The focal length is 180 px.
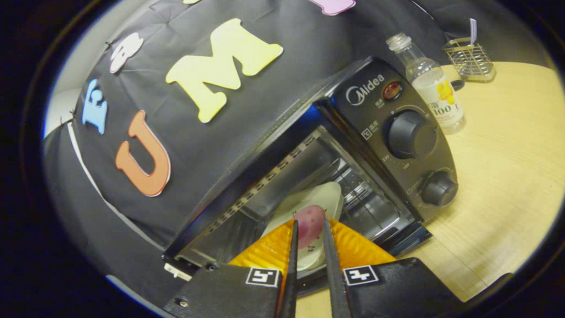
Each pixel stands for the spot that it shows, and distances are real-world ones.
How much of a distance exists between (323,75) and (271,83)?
155mm

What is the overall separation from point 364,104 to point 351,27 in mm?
576

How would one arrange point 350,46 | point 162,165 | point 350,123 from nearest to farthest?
point 350,123, point 350,46, point 162,165

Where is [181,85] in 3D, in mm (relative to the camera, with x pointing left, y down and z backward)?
(357, -274, -482)

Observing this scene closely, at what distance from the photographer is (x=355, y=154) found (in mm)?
103

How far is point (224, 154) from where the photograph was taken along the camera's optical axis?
21.40 inches

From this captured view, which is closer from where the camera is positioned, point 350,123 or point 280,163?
point 350,123

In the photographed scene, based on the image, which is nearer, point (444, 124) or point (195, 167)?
point (444, 124)

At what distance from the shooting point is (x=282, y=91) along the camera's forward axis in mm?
484

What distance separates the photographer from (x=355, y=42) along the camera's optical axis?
1.356ft

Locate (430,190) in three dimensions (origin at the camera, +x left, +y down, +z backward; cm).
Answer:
(-11.7, 3.1, -10.2)

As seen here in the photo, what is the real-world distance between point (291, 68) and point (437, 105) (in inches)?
16.20

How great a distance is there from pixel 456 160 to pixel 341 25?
0.56 m

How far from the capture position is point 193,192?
0.55 m

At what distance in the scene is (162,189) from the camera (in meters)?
0.54

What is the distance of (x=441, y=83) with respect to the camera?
0.14m

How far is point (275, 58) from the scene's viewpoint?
0.45 metres
